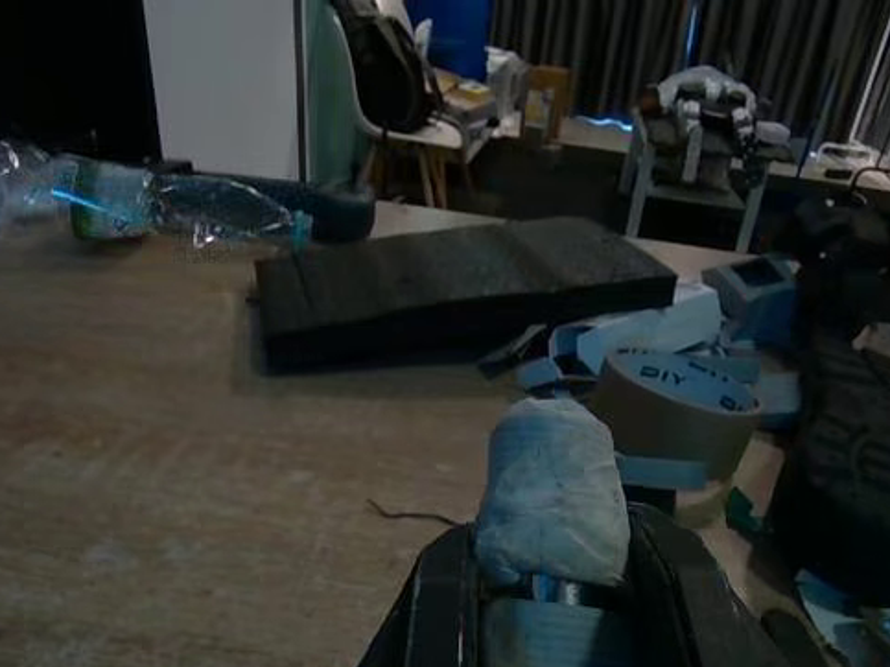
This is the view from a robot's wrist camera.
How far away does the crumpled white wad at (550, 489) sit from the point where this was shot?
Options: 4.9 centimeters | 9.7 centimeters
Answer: 9.7 centimeters
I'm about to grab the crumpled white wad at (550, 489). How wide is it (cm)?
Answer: 1.9 centimeters
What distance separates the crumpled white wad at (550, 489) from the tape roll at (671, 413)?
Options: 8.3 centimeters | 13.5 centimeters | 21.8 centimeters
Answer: 21.8 centimeters
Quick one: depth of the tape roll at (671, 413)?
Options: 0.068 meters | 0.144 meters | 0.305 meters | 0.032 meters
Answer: 0.305 meters
